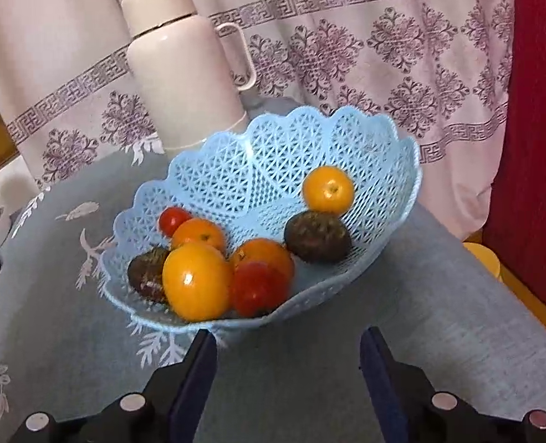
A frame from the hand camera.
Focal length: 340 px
What is the true 3D distance from the spot at (241, 183) to the spot at (537, 258)? Answer in a sentence.
It's about 0.964 m.
0.32 m — is the spot at (537, 258) closer than that to the camera? Answer yes or no.
no
Check: the spot at (462, 80) nearer than 0.3 m to camera? Answer yes or no.
no
Between the spot at (389, 152) and the spot at (455, 294), what's the distance? Tell me briefly.
About 0.103 m apart.
Identify the one closer to the camera: the spot at (193, 352) or the spot at (431, 267). Answer in a sentence.
It looks like the spot at (193, 352) is nearer.
checking depth order, the spot at (241, 183) or the spot at (389, 152) nearer the camera? Answer in a sentence.
It looks like the spot at (389, 152) is nearer.
